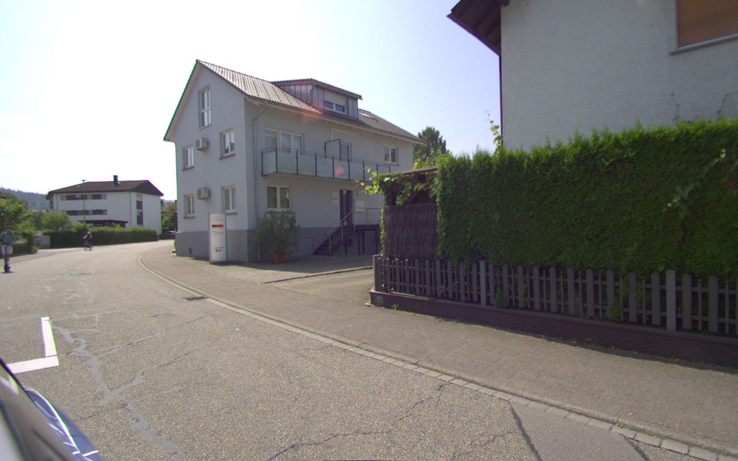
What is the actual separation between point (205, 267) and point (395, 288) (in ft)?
40.6

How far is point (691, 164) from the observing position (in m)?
4.08

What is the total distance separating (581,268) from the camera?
194 inches

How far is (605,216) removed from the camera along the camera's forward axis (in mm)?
4695

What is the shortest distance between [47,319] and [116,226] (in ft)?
210

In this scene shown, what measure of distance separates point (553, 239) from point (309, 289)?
6413mm

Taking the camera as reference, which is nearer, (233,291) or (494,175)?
(494,175)

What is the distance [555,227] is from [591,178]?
73 centimetres

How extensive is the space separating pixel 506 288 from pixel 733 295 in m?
2.41

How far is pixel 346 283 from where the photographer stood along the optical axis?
1090 centimetres

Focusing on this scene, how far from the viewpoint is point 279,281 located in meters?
11.8

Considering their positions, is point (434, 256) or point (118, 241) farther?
point (118, 241)

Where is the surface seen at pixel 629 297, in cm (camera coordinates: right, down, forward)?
(318, 79, 459)

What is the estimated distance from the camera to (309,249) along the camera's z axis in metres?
20.2

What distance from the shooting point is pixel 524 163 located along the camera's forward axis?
17.5 ft

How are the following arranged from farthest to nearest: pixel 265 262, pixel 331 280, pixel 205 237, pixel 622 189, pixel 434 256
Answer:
pixel 205 237, pixel 265 262, pixel 331 280, pixel 434 256, pixel 622 189

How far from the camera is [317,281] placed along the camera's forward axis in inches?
458

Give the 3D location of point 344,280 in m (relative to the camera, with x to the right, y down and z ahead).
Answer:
(-0.58, 1.51, 11.74)

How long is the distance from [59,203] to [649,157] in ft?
299

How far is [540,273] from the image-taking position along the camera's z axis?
5264mm

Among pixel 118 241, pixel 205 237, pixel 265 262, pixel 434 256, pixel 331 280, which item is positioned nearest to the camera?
pixel 434 256

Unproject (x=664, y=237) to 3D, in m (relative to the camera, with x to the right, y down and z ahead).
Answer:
(3.38, 0.09, 4.30)

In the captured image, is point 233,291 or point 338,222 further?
point 338,222
